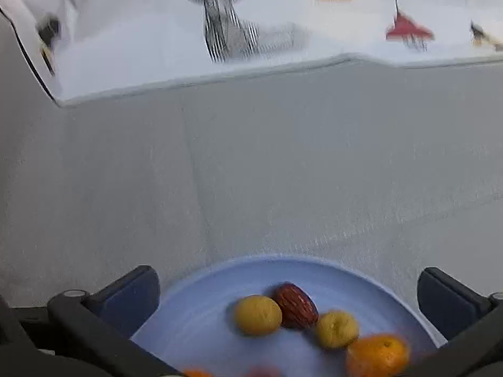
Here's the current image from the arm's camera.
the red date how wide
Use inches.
0.7 inches

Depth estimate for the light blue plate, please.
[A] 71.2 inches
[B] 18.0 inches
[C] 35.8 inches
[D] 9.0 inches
D

